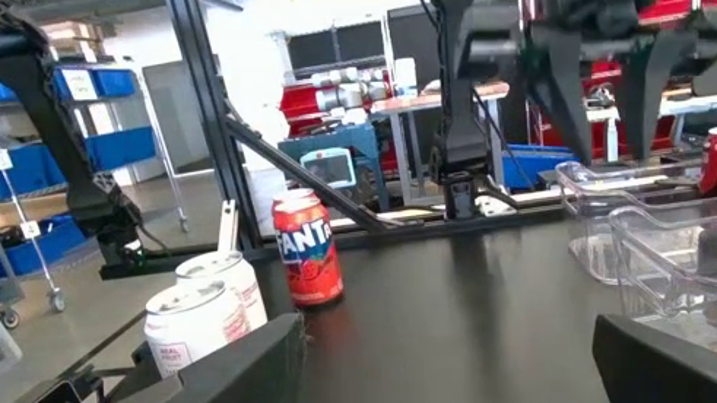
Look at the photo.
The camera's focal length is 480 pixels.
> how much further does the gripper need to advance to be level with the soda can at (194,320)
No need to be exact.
18 centimetres
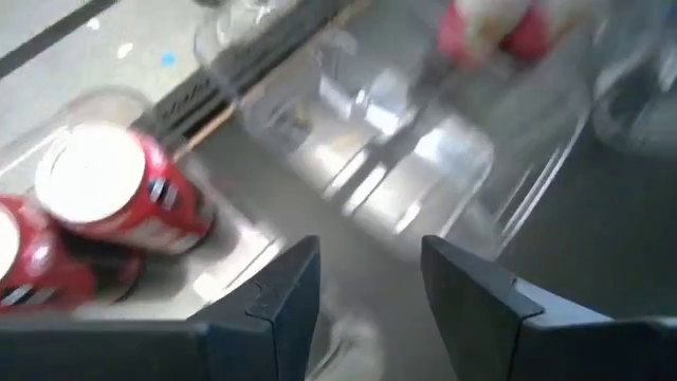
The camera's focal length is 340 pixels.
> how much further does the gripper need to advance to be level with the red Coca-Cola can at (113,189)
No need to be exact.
7 centimetres
